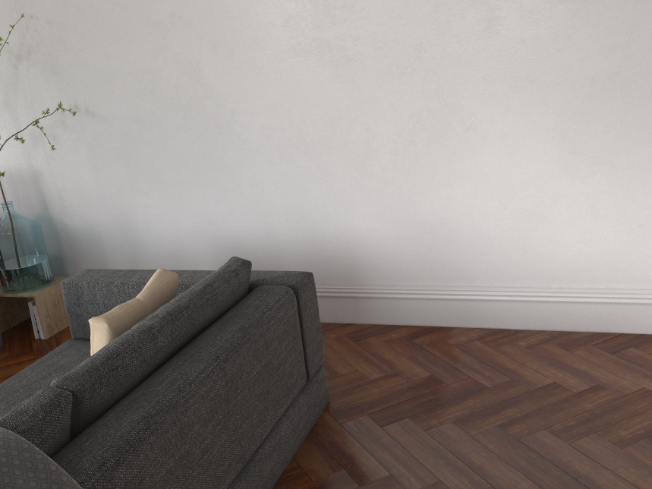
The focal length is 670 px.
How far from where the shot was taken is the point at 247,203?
4.01 metres

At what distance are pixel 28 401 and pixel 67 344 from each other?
1.48 m

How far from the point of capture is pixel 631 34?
10.1ft

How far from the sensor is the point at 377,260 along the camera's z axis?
151 inches

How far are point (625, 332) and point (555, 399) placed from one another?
0.82 metres

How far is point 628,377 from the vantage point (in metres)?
3.03

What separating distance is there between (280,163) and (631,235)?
190 cm

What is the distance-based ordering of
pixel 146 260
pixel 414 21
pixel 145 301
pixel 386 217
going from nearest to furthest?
pixel 145 301 → pixel 414 21 → pixel 386 217 → pixel 146 260

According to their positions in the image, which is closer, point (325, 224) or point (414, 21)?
point (414, 21)

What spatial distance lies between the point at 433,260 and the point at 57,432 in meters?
2.40

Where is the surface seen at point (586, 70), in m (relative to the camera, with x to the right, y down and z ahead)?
(1.23, -0.82, 3.18)

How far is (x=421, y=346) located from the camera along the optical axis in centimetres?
357

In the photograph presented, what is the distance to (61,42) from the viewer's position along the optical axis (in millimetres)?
4108

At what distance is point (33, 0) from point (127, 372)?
2.99 metres

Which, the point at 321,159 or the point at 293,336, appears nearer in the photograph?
the point at 293,336

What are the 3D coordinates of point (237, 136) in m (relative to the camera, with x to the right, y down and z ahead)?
(-0.51, -0.62, 3.90)

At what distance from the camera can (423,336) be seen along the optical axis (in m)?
3.69

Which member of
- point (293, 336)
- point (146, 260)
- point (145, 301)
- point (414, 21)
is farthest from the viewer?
point (146, 260)

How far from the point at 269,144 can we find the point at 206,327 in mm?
1621

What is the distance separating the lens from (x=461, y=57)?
132 inches

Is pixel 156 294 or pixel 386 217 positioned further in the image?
pixel 386 217

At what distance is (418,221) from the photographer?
12.1 ft

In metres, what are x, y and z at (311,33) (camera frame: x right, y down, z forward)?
(-0.07, -1.11, 3.58)
